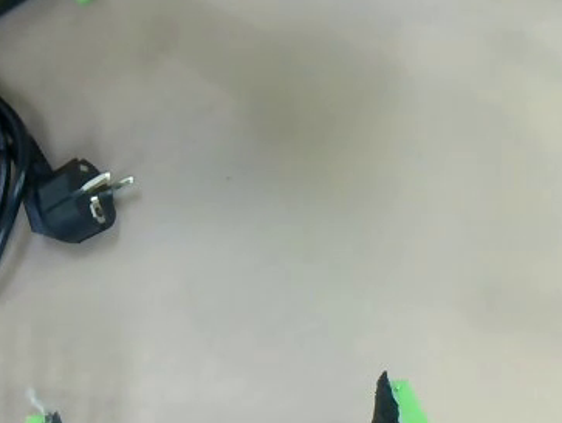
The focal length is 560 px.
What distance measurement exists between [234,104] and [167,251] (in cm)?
8.2

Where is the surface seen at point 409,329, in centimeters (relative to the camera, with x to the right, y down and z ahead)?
(6.7, 5.9, 27.9)

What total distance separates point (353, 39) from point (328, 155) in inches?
2.57

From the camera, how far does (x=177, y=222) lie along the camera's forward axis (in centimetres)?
27.7

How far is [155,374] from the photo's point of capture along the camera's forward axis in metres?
0.271

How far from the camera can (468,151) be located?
288 mm

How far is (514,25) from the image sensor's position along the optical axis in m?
0.296

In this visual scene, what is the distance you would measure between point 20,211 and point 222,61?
5.18 inches

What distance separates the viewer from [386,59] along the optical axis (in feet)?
0.951

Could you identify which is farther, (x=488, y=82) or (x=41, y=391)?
(x=488, y=82)

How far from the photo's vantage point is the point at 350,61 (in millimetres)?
289

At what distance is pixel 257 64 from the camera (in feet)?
0.938

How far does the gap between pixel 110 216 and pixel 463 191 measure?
18.0cm

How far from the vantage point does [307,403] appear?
0.273 meters

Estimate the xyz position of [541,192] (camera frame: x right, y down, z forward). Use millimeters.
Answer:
(144, -13, 289)

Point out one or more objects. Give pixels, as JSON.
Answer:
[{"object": "smooth cord", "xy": [3, 185]}]
